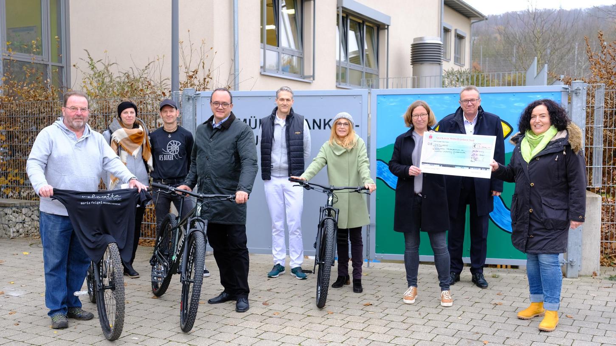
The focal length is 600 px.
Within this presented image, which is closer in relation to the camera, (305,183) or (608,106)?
(305,183)

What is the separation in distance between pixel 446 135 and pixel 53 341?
3.80m

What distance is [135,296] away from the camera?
5.99 meters

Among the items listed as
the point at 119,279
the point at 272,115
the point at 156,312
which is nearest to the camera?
the point at 119,279

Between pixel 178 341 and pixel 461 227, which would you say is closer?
pixel 178 341

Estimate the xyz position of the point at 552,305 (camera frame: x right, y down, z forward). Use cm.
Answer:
(199, 109, 486)

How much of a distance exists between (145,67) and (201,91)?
166 inches

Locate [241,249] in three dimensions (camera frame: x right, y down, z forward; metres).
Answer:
(-0.62, 0.71, 5.54)

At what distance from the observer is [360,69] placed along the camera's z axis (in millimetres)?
18422

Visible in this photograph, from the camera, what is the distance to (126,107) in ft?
21.9

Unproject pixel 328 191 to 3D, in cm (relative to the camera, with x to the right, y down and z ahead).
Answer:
(20, 17, 571)

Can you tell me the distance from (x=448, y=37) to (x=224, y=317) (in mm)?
22859

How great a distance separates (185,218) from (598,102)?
476 centimetres

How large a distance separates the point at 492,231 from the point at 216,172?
11.0 feet

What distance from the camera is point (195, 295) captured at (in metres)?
4.64

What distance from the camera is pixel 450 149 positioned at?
559 centimetres

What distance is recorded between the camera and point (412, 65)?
20750 mm

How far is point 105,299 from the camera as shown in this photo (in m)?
4.79

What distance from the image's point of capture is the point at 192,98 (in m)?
7.82

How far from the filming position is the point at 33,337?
4707mm

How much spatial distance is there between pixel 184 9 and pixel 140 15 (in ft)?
4.10

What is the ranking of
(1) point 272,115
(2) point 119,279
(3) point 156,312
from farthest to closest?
(1) point 272,115 → (3) point 156,312 → (2) point 119,279

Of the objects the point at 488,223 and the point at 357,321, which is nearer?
the point at 357,321
